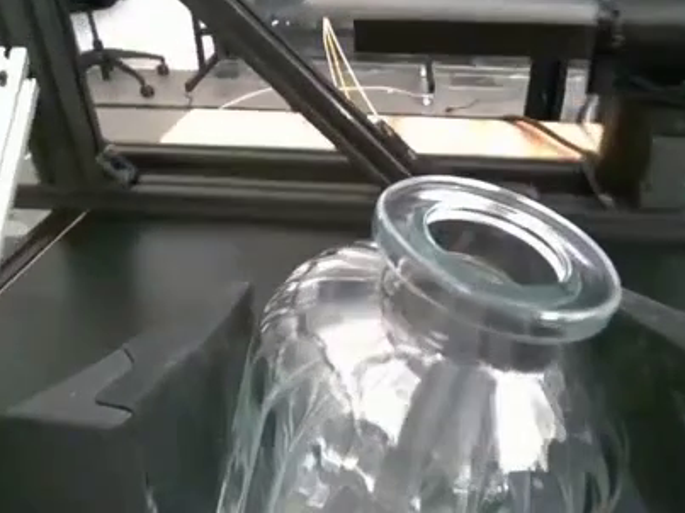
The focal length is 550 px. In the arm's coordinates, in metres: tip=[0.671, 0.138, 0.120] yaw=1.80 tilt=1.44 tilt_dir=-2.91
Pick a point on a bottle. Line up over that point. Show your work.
Bottle: pixel (413, 408)
Spot straight below the gripper: (431, 302)
Gap right in the image: about -0.005 m
Gap up in the image: about -0.032 m
Image right, in the arm's axes = (cos(yaw), sin(yaw)) = (cos(1.80), sin(1.80)) = (-0.227, 0.974)
Image up, in the arm's axes = (-sin(yaw), cos(yaw)) = (-0.974, -0.227)
Move = gap right * image right + gap up * image up = -0.005 * (-0.227, 0.974) + (-0.032) * (-0.974, -0.227) = (0.032, 0.002) m
Goal = tip + move = (0.671, 0.138) + (0.032, 0.002) = (0.703, 0.140) m
Length of the move = sqrt(0.032^2 + 0.002^2) = 0.032 m
Lined up to begin with (within 0.02 m)? 0.032 >= 0.02, so no
